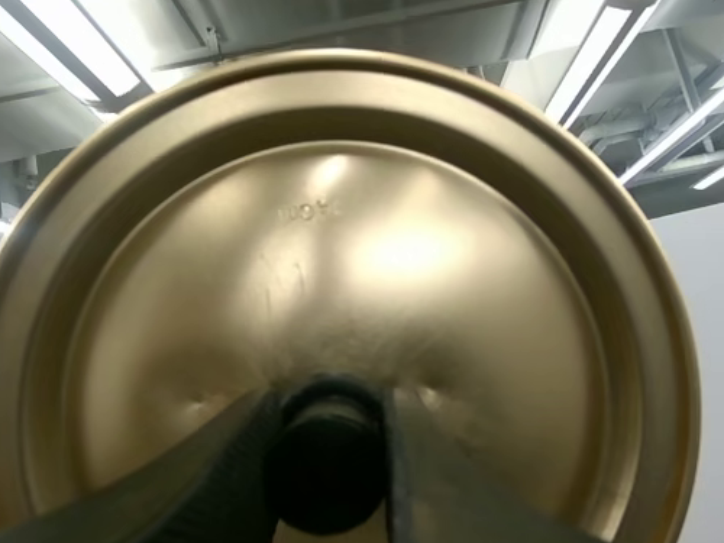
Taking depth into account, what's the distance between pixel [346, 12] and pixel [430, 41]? ~36.7 centimetres
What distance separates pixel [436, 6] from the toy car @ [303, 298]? Toy car not visible
